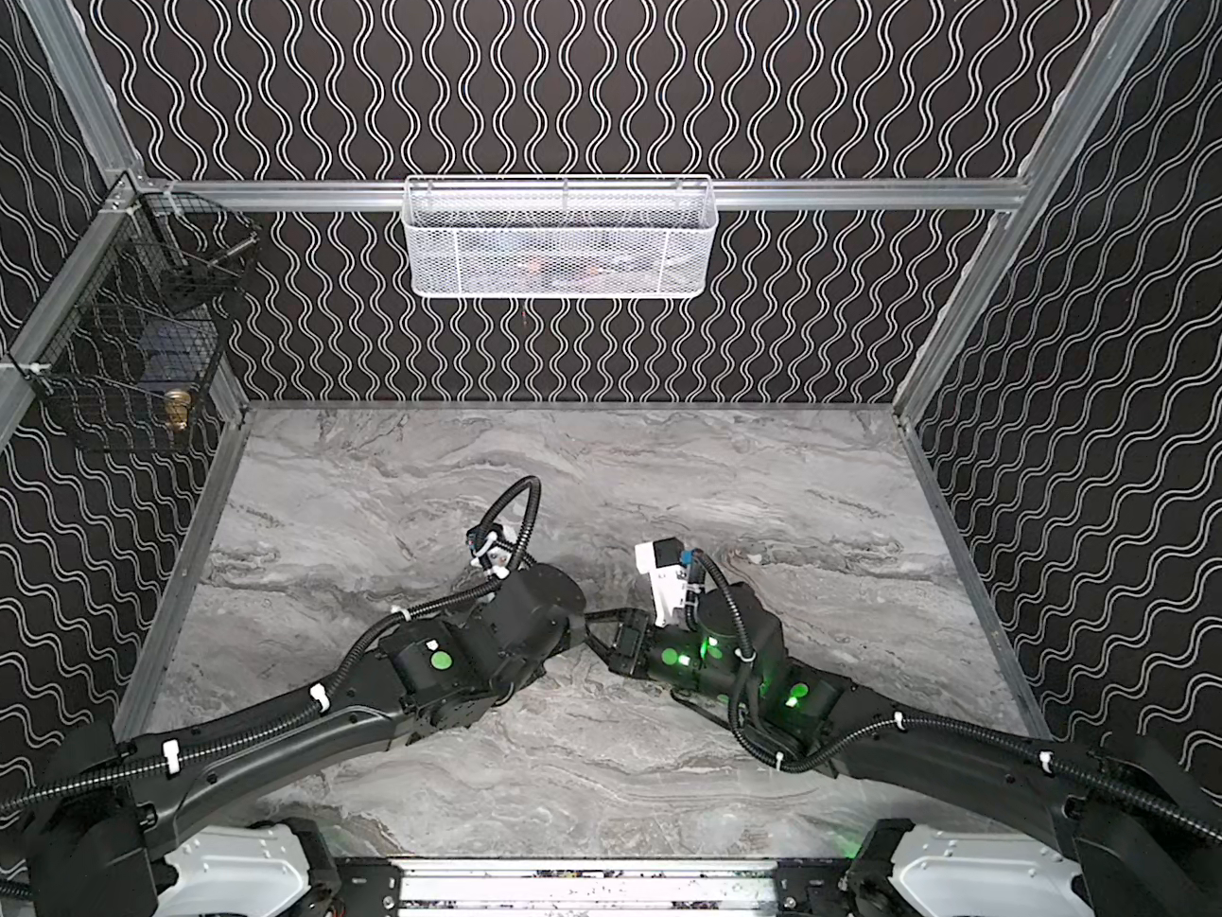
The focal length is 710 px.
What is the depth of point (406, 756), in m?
0.864
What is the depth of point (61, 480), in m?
0.805
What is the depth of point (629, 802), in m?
0.829
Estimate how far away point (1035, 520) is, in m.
0.937
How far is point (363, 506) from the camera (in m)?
1.095
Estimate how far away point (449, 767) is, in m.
0.851
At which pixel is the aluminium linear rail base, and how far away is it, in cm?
(497, 907), 77.0 cm
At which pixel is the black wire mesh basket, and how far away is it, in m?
(130, 361), 0.948 m
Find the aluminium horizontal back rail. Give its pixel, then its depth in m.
(151, 195), 0.926 m
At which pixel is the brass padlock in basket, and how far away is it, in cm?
(177, 400), 82.0 cm
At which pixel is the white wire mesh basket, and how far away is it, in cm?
(619, 244), 96.2 cm
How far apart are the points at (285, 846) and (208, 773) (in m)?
0.246
